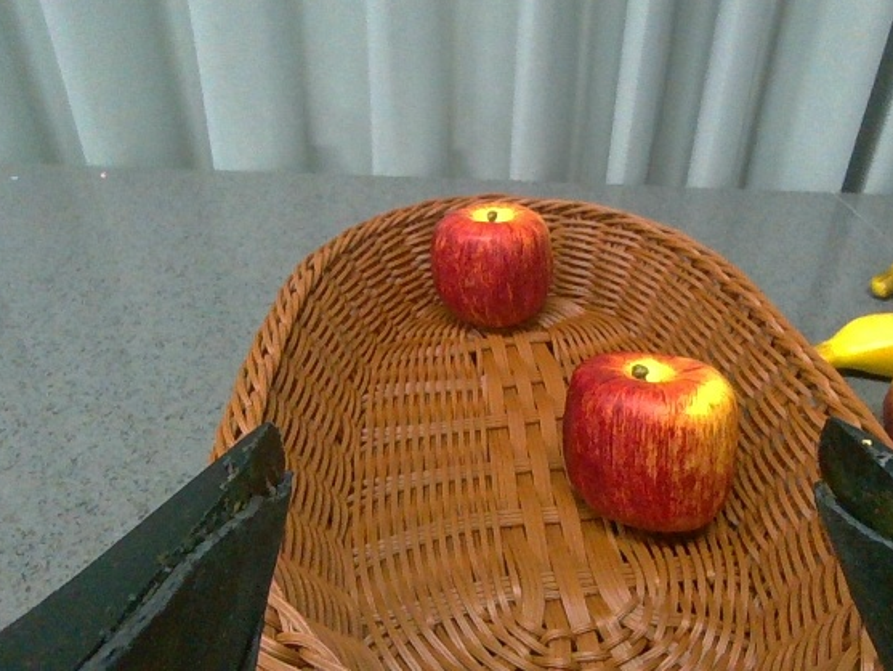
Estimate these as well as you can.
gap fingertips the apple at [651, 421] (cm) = 13.7
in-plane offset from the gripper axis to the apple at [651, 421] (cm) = right 5.0, then down 8.5
